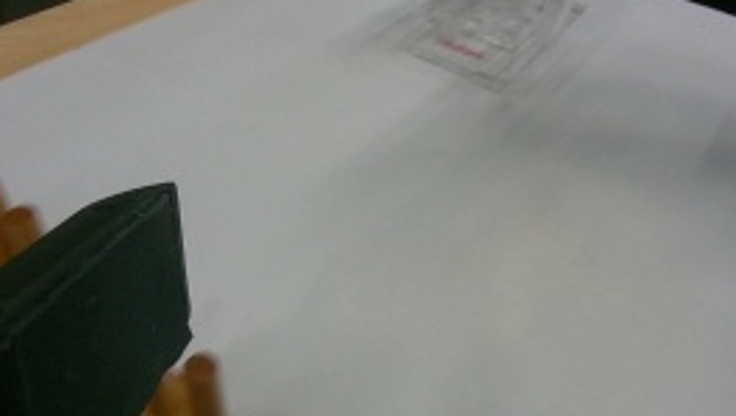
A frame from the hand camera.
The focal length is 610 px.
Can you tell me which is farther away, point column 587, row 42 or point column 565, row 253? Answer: Point column 587, row 42
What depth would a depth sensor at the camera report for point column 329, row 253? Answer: 0.301m
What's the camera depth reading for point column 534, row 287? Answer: 0.290m
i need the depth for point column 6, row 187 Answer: 0.324m
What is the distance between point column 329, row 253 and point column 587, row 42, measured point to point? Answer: 0.292m
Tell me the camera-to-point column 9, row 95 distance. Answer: 0.377m
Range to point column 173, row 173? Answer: 0.336m
